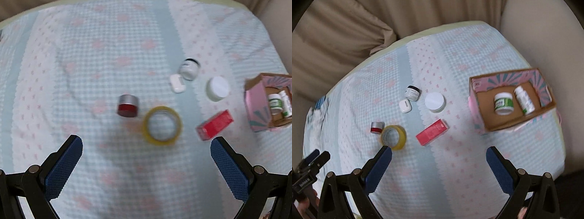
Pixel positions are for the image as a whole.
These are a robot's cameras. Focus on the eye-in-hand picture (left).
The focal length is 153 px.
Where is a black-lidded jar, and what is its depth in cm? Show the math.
Position in the image: (188, 69)
Opposite edges: (184, 79), (194, 59)
Size in pixels = sqrt((194 - 184)**2 + (79 - 59)**2) = 22 px
Real size ~ 6.5 cm
Distance from the camera = focal length * real size / size in pixels = 153 * 6.5 / 22 = 45.2 cm
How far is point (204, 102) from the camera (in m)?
0.430
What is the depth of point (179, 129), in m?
0.392
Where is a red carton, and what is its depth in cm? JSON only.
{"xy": [215, 124], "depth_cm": 37.6}
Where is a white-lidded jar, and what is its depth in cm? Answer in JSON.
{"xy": [217, 89], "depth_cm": 41.5}
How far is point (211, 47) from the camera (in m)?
0.508
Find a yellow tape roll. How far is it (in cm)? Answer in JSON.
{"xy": [162, 126], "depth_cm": 39.3}
